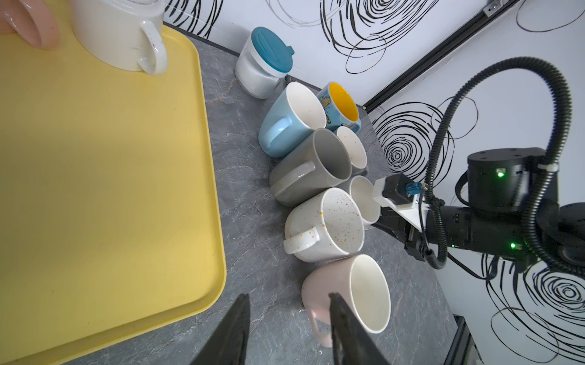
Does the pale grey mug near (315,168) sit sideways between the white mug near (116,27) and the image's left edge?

no

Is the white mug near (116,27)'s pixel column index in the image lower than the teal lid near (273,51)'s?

yes

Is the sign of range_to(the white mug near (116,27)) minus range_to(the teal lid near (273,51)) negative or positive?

negative

